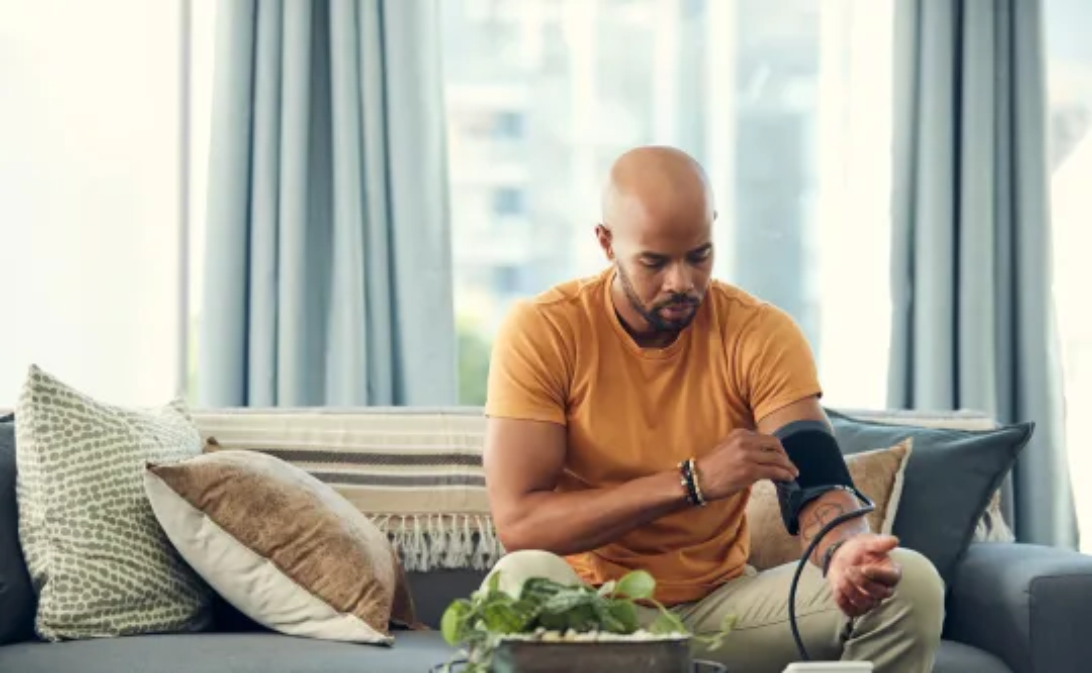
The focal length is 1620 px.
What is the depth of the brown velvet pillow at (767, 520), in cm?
299.6
